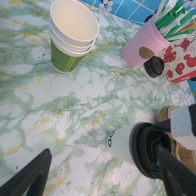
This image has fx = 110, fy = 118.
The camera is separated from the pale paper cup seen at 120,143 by 24.0 centimeters.
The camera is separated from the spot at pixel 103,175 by 28.3 centimeters.
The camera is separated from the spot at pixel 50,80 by 28.7 centimeters.
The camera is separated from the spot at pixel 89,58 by 36.0 centimeters.
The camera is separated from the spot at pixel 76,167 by 26.2 centimeters.
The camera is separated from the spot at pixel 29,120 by 24.5 centimeters.
